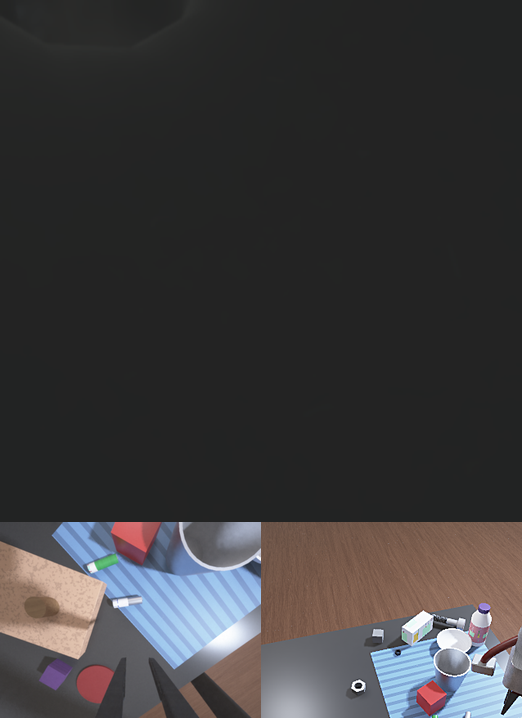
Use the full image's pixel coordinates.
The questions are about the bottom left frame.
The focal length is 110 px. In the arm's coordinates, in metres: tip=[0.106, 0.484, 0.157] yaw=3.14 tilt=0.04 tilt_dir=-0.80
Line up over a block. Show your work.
Block: pixel (135, 538)
Spot straight below the gripper: (135, 633)
Error right in the picture ≈ -0.004 m
Error up in the picture ≈ 0.136 m
Picture right, in the arm's axes = (cos(yaw), sin(yaw)) = (cos(3.14), sin(3.14)) = (-1.000, 0.002)
Picture up, in the arm's axes = (-sin(yaw), cos(yaw)) = (-0.002, -1.000)
Move = error right × picture right + error up × picture up = -0.004 × (-1.000, 0.002) + 0.136 × (-0.002, -1.000) = (0.004, -0.136) m
Goal = tip + move = (0.106, 0.484) + (0.004, -0.136) = (0.110, 0.348) m
Length of the move = √(0.004² + (-0.136)²) = 0.136 m
Lined up before moving (within 0.02 m)? 0.136 ≥ 0.02, so no
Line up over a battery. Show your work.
Battery: pixel (127, 601)
Spot straight below the gripper: (135, 633)
Error right in the picture ≈ -0.014 m
Error up in the picture ≈ 0.060 m
Picture right, in the arm's axes = (cos(yaw), sin(yaw)) = (cos(3.14), sin(3.14)) = (-1.000, 0.002)
Picture up, in the arm's axes = (-sin(yaw), cos(yaw)) = (-0.002, -1.000)
Move = error right × picture right + error up × picture up = -0.014 × (-1.000, 0.002) + 0.060 × (-0.002, -1.000) = (0.014, -0.060) m
Goal = tip + move = (0.106, 0.484) + (0.014, -0.060) = (0.120, 0.424) m
Length of the move = √(0.014² + (-0.060)²) = 0.062 m
Lined up before moving (within 0.02 m)? 0.062 ≥ 0.02, so no
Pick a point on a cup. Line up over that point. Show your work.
Cup: pixel (212, 546)
Spot straight below the gripper: (135, 633)
Error right in the picture ≈ 0.111 m
Error up in the picture ≈ 0.141 m
Picture right, in the arm's axes = (cos(yaw), sin(yaw)) = (cos(3.14), sin(3.14)) = (-1.000, 0.002)
Picture up, in the arm's axes = (-sin(yaw), cos(yaw)) = (-0.002, -1.000)
Move = error right × picture right + error up × picture up = 0.111 × (-1.000, 0.002) + 0.141 × (-0.002, -1.000) = (-0.111, -0.141) m
Goal = tip + move = (0.106, 0.484) + (-0.111, -0.141) = (-0.005, 0.343) m
Length of the move = √((-0.111)² + (-0.141)²) = 0.179 m
Lined up before moving (within 0.02 m)? 0.179 ≥ 0.02, so no
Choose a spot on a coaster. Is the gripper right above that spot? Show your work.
Coaster: pixel (94, 682)
Spot straight below the gripper: (135, 633)
Error right in the picture ≈ -0.082 m
Error up in the picture ≈ -0.105 m
Picture right, in the arm's axes = (cos(yaw), sin(yaw)) = (cos(3.14), sin(3.14)) = (-1.000, 0.002)
Picture up, in the arm's axes = (-sin(yaw), cos(yaw)) = (-0.002, -1.000)
Move = error right × picture right + error up × picture up = -0.082 × (-1.000, 0.002) + (-0.105) × (-0.002, -1.000) = (0.082, 0.105) m
Goal = tip + move = (0.106, 0.484) + (0.082, 0.105) = (0.188, 0.589) m
Length of the move = √(0.082² + 0.105²) = 0.133 m
Lined up (within 0.02 m)? 0.133 ≥ 0.02, so no
